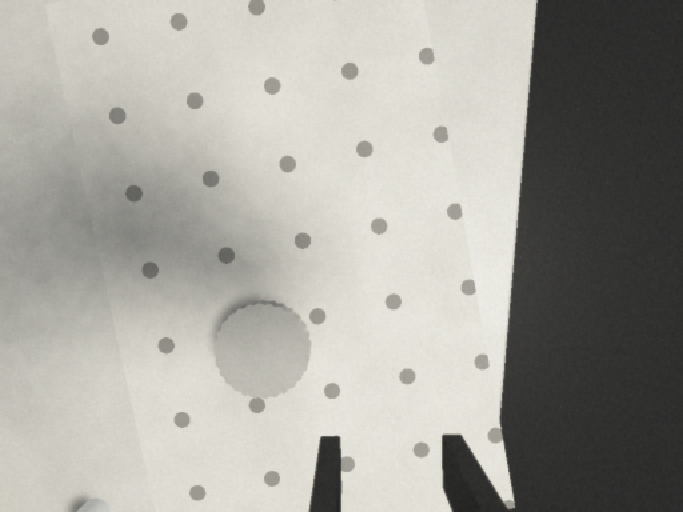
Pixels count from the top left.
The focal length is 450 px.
the cap at (263, 350) distance from viewpoint: 28 cm
Distance (the point at (238, 282), the cap at (263, 350)): 5 cm
d(the point at (602, 148), the point at (602, 190)): 10 cm
range to the point at (626, 507): 116 cm
the point at (238, 282) depth from viewpoint: 29 cm
